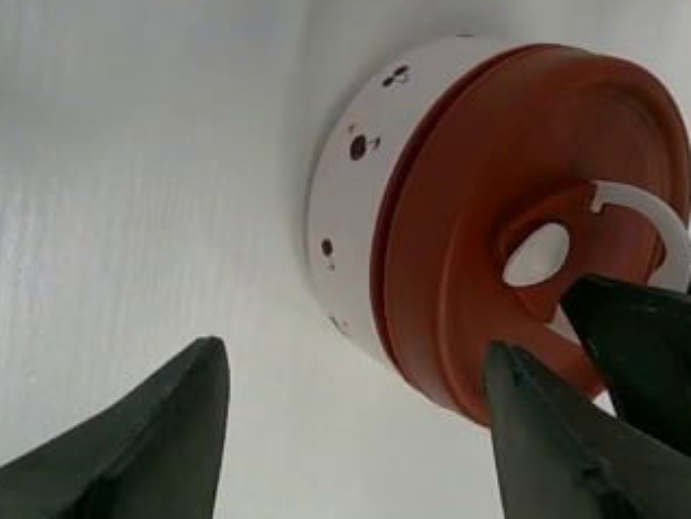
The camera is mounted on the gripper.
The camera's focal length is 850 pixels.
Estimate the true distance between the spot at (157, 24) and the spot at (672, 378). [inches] Approximately 6.1 inches
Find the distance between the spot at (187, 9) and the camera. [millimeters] Approximately 222 millimeters
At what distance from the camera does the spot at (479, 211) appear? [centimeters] Approximately 21.4 centimeters
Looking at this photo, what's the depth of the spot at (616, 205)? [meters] Approximately 0.240 meters
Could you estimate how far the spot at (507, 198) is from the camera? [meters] Approximately 0.220 meters
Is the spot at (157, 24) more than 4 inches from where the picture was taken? Yep
